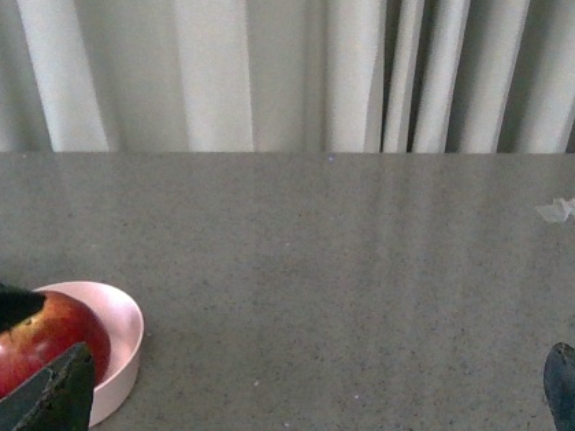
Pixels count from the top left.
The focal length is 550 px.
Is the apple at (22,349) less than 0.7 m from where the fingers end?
yes

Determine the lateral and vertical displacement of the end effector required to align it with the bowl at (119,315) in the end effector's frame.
left by 12.4 cm and down by 18.5 cm

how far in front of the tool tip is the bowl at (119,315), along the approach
about 24.7 cm

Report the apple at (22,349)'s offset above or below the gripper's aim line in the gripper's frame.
down by 15.3 cm

